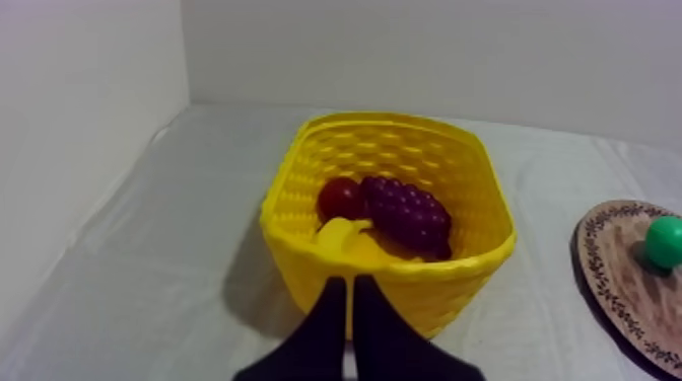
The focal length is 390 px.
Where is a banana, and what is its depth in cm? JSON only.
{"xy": [345, 237], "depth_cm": 38.2}
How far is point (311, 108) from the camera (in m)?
0.673
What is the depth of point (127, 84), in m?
0.487
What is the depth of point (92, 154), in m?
0.432
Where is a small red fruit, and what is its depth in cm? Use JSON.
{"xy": [341, 195], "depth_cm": 40.4}
